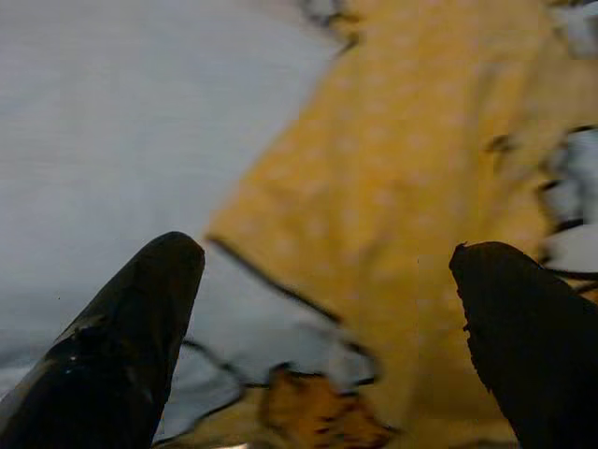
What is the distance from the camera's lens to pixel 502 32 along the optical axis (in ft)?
0.916

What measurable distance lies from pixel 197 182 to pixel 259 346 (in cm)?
13.2

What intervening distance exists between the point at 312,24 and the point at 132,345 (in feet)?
1.295

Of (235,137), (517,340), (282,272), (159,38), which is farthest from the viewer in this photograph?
(159,38)

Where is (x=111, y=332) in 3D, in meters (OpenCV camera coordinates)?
(-0.031, 0.018, 0.062)

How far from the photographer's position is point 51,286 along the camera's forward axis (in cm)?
26.7

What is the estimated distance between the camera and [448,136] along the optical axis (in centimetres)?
25.6

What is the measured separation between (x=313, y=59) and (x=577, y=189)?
0.798 feet

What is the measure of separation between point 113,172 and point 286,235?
149 millimetres

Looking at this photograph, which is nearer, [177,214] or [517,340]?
[517,340]

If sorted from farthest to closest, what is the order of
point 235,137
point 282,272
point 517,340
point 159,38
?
point 159,38
point 235,137
point 282,272
point 517,340

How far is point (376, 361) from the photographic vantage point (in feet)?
0.944

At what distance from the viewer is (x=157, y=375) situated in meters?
0.069

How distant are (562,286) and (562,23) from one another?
427 mm

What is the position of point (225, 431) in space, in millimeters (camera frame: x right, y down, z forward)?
(-65, 185, 337)

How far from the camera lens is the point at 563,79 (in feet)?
0.972

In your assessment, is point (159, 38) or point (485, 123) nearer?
point (485, 123)

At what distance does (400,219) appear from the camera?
0.260 meters

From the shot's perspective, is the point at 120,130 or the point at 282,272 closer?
the point at 282,272

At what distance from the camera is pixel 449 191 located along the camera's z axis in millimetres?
260

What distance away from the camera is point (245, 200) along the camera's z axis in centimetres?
27.0

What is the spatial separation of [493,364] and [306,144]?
219 millimetres

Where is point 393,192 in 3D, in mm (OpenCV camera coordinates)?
(65, -21, 258)
